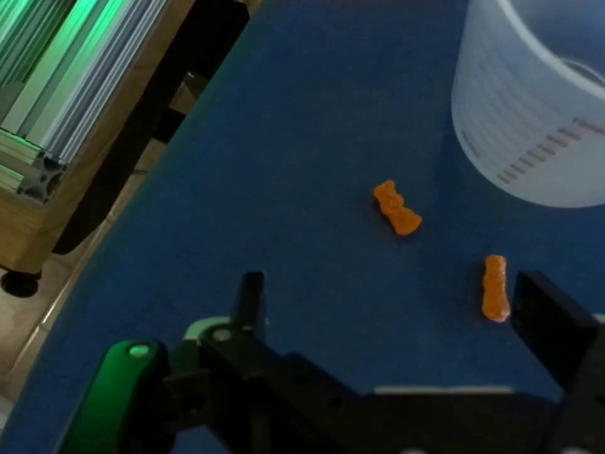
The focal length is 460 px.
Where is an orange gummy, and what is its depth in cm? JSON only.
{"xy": [496, 309], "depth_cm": 21.9}
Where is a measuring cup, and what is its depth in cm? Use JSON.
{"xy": [580, 82], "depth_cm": 11.9}
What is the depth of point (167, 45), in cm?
39.1
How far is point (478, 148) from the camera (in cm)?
21.1
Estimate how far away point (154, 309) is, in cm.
23.4
